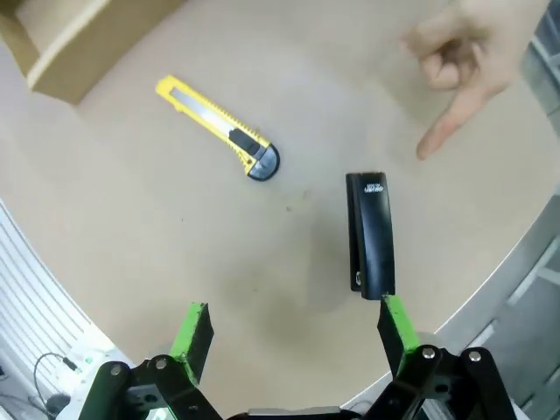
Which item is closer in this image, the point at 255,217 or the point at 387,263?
the point at 387,263

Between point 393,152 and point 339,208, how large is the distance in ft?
0.262

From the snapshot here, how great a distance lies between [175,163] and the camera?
0.299 meters

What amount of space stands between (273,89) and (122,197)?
0.621ft

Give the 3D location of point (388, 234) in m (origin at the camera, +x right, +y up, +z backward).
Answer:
(0.094, -0.016, -0.265)

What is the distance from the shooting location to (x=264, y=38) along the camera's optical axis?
286 mm

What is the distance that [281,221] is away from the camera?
1.006 feet

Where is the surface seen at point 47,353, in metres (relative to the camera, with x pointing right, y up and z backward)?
(-0.464, -0.272, -0.466)

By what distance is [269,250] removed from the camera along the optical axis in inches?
12.21

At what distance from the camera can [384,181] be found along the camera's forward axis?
27.0 cm

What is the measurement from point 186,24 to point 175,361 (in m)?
0.321

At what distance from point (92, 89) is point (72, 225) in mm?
155

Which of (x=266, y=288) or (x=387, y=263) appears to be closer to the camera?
(x=387, y=263)

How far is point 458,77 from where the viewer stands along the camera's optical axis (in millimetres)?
197

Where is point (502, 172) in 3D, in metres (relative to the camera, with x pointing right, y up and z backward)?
(0.260, 0.051, -0.302)

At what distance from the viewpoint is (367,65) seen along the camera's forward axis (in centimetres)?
28.9

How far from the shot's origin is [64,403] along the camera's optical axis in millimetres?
469

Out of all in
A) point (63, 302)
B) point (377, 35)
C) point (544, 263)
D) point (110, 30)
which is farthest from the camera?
point (544, 263)

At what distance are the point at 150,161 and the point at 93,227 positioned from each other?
101 millimetres

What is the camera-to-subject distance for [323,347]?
1.065 ft

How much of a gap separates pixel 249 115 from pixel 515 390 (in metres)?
2.093

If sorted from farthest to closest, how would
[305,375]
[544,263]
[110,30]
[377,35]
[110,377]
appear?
1. [544,263]
2. [305,375]
3. [377,35]
4. [110,30]
5. [110,377]

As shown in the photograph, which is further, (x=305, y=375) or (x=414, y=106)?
(x=305, y=375)
